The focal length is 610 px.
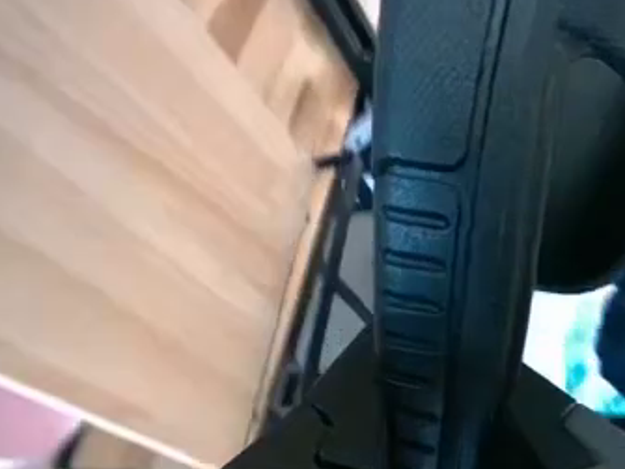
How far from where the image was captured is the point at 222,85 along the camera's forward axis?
1.213 ft

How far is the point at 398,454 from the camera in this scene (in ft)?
0.268

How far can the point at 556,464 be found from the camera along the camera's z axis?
58mm

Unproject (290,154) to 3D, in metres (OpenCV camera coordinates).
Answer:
(-0.014, -0.055, 0.420)

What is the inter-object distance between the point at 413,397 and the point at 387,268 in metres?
0.018

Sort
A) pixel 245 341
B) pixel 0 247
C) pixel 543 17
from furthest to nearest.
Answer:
pixel 245 341, pixel 0 247, pixel 543 17

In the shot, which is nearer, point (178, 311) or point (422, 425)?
point (422, 425)

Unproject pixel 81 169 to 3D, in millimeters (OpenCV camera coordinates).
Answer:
(-99, -28, 272)

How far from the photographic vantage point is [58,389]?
245 millimetres

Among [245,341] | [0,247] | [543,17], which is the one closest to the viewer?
[543,17]

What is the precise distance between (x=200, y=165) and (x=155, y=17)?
0.080 meters

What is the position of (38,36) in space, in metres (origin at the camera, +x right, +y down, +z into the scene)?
(-0.114, -0.082, 0.266)

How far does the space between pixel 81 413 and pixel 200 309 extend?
0.273 ft

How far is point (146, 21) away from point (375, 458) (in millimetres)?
306

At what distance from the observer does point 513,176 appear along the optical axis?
6.3 cm

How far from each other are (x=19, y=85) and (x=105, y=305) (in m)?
0.095

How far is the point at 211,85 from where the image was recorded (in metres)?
0.361

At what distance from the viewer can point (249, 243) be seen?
362 millimetres

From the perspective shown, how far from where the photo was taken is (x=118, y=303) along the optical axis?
0.906 feet

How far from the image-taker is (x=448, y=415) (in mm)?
76

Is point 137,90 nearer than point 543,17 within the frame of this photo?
No

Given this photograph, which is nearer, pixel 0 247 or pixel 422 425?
pixel 422 425

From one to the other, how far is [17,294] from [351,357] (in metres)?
0.190
